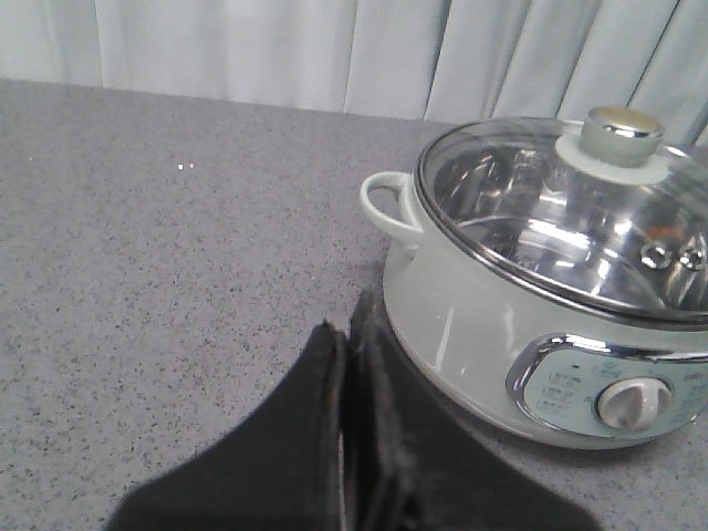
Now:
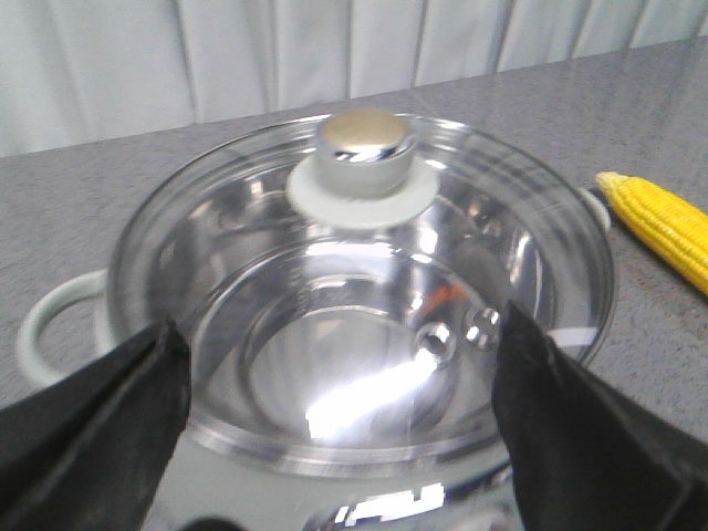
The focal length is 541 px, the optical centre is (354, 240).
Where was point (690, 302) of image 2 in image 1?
out of view
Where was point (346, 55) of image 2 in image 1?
[561, 96]
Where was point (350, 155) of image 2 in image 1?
[614, 129]
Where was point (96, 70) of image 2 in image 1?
[370, 59]
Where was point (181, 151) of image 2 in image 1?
[408, 136]
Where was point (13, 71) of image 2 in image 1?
[315, 45]
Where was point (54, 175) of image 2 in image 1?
[316, 128]
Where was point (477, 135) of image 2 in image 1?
[691, 161]
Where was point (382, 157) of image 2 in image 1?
[636, 136]
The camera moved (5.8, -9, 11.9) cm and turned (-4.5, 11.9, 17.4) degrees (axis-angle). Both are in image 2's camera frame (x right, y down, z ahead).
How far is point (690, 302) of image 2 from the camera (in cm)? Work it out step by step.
Same point in image 1: out of view, so can't triangulate
Estimated depth ≈ 42.8 cm
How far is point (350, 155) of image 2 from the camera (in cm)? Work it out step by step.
Same point in image 1: (614, 129)
Lens distortion: small
Corrected for the turn = (614, 129) rotated by (4.5, -11.9, -17.4) degrees = (444, 40)
Disparity in y = 40 − 155 = -115 px
Pixels from centre = 40 − 240 = -200 px
Depth = (focal length × move down − pixels from centre × move ahead) ÷ disparity = (541 × (-9) − (-200) × 11.9) ÷ (-115) = (-4869 − (-2380)) ÷ (-115) = -2489 ÷ (-115) = 21.6 cm
